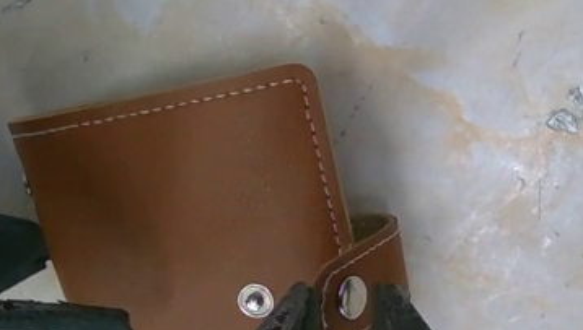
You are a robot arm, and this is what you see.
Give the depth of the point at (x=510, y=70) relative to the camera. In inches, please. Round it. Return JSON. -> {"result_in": 7}
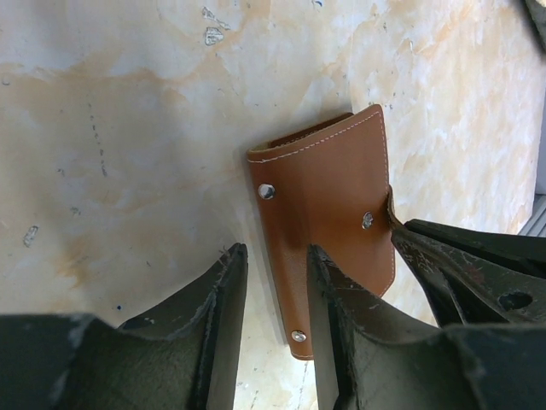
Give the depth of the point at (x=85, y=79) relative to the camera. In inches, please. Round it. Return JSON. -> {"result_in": 4}
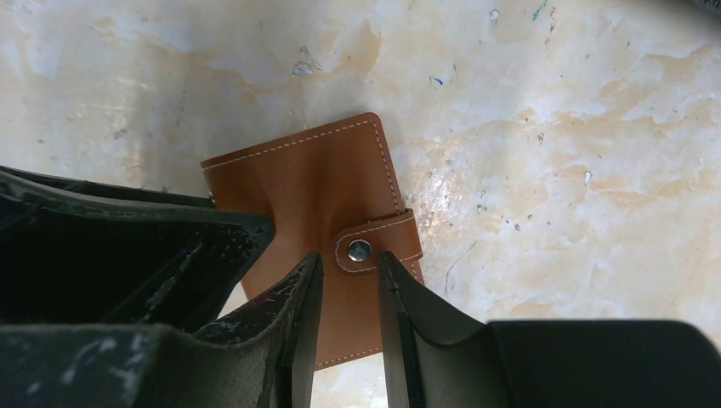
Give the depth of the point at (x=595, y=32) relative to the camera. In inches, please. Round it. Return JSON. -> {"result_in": 6}
